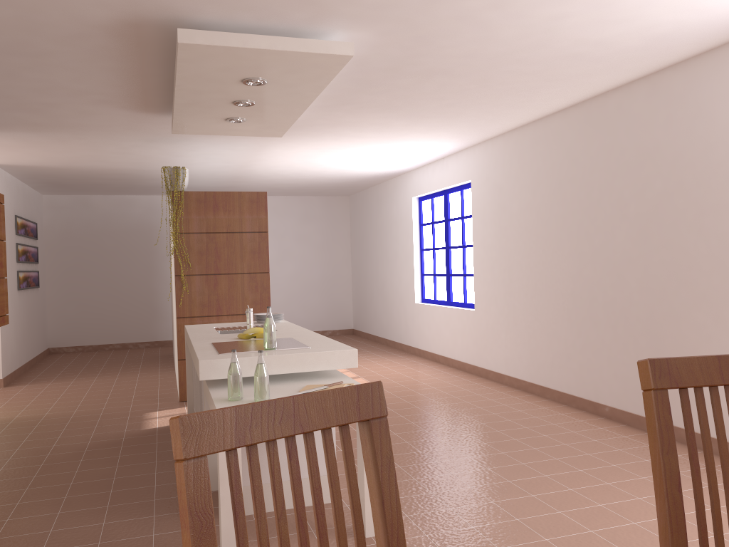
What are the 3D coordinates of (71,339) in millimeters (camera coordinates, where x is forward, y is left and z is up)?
(10019, 4649, -1045)

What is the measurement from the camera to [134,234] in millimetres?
10295

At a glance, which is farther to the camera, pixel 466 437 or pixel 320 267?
pixel 320 267

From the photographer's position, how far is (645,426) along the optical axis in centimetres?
450

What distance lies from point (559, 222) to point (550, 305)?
74cm

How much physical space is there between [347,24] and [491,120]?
262 centimetres

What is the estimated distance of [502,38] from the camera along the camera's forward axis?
3.57 meters

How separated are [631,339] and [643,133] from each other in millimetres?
1477

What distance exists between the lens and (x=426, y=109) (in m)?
5.15

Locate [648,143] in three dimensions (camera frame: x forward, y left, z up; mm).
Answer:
(4393, -1979, 904)

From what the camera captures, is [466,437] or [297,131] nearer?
[466,437]

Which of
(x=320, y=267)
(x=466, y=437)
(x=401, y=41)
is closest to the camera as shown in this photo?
(x=401, y=41)

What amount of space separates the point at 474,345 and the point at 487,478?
11.2ft

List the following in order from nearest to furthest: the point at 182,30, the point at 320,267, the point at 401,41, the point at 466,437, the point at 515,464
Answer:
the point at 182,30
the point at 401,41
the point at 515,464
the point at 466,437
the point at 320,267

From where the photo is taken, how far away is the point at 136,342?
1031 centimetres

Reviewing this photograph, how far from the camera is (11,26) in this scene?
3176 mm

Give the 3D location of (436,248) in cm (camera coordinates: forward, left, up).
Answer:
(808, -93, 31)

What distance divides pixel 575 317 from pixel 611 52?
2216 millimetres

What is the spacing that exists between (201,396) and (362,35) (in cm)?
243

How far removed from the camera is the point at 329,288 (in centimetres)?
1130

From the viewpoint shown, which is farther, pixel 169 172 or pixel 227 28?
pixel 169 172

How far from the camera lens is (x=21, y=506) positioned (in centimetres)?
340

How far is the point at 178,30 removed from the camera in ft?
10.1
